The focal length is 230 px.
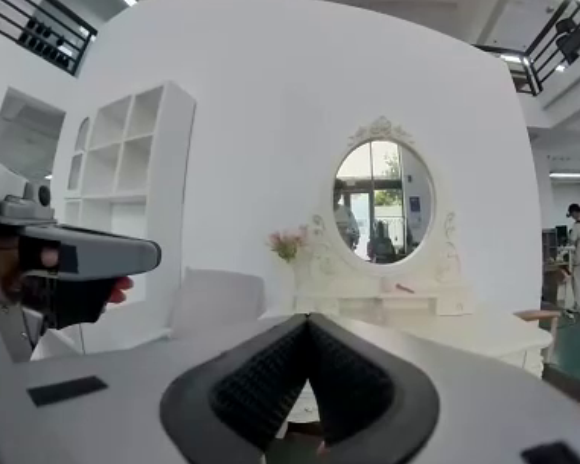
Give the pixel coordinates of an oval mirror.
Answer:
[382,200]

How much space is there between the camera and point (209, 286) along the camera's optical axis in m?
1.18

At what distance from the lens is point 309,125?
1057 mm

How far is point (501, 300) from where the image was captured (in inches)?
31.82

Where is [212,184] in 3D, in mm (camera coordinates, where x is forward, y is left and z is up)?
(1225, 432, 254)

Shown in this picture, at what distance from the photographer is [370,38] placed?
38.16 inches

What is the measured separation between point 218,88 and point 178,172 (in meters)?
0.57

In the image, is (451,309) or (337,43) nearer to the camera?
(451,309)

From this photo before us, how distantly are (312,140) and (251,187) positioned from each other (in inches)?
15.26

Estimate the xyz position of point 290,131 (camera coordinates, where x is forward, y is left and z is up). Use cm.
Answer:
(108.9, 0.5, 50.6)

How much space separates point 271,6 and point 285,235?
5.177ft

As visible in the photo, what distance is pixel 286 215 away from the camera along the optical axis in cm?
108.9

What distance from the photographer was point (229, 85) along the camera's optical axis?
3.977 feet

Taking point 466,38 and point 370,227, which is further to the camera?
point 466,38

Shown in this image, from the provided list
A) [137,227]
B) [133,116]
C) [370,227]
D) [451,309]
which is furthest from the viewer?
[137,227]

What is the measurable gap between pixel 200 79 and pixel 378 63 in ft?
3.70

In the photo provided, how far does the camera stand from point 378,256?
988 millimetres

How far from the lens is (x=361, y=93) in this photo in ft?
3.22
